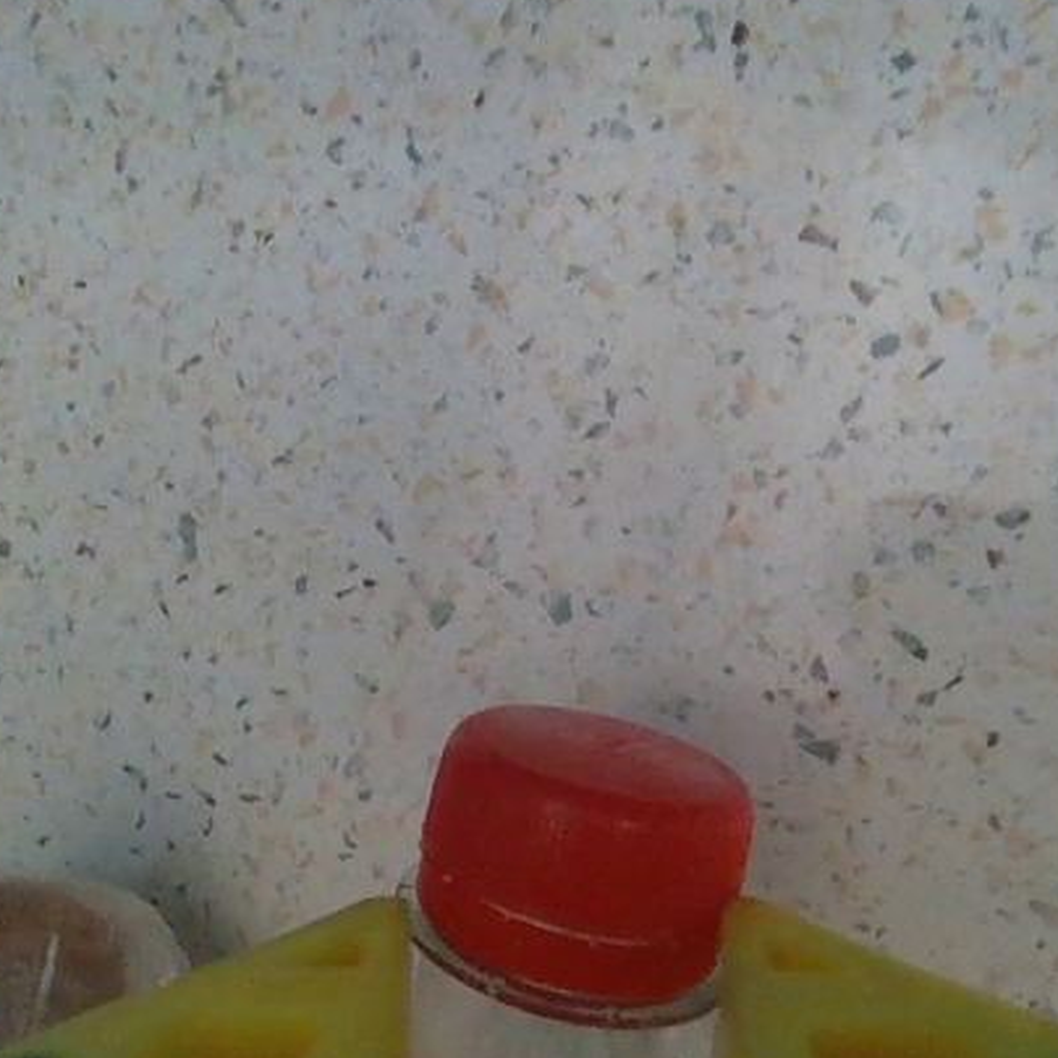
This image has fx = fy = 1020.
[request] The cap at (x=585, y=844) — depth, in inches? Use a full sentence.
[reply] From the viewpoint of this photo, the cap at (x=585, y=844) is 3.3 in away.
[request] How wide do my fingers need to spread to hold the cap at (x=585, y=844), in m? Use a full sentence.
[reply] The cap at (x=585, y=844) has a width of 0.029 m.
